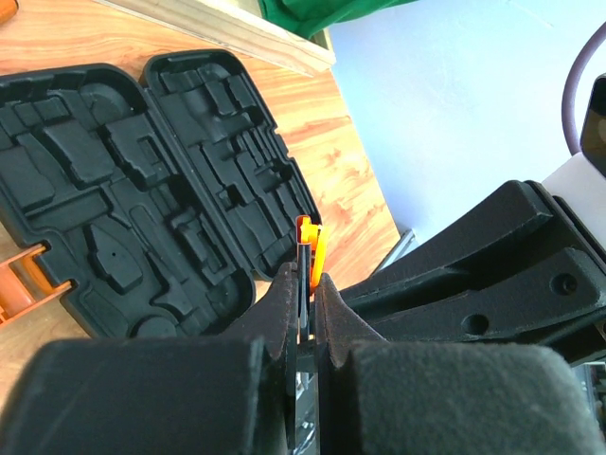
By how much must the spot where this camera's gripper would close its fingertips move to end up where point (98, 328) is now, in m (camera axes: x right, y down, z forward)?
(-0.146, 0.049, 0.106)

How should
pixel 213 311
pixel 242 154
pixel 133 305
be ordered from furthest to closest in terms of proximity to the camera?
pixel 242 154 > pixel 213 311 > pixel 133 305

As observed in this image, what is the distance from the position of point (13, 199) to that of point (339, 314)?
0.246m

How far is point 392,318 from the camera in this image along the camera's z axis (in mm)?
146

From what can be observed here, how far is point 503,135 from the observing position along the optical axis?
632mm

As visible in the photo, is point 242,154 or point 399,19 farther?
point 399,19

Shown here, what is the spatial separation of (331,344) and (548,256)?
110 millimetres

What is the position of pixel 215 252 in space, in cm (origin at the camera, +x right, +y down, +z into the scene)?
(-9.0, 2.1, 35.8)

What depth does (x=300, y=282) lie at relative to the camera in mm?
124

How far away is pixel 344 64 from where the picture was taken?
2.339 ft

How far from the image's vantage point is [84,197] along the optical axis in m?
0.288

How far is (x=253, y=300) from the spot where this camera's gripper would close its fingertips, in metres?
0.227

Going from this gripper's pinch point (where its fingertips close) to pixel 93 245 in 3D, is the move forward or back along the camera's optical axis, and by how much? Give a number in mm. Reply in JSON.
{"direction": "forward", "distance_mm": 128}

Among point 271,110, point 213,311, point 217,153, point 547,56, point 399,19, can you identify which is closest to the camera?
point 213,311

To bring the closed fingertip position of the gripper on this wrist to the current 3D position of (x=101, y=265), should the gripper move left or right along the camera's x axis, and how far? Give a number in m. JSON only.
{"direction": "left", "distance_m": 0.155}

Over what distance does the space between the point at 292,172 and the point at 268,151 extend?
4.1 centimetres

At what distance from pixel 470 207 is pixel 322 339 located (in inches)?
27.92

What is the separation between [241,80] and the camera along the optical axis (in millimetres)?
438

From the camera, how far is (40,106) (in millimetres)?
283

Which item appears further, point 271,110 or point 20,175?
point 271,110

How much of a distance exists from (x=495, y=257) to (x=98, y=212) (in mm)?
286

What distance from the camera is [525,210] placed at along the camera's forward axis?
0.461 ft

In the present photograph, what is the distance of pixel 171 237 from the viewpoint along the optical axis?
0.336m

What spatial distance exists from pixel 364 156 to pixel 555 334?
0.601 metres

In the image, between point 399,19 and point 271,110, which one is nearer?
point 271,110

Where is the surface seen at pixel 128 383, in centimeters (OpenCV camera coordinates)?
(-1.5, 1.3, 3.1)

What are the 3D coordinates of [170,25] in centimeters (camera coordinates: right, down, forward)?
(-15.1, -22.6, 40.2)
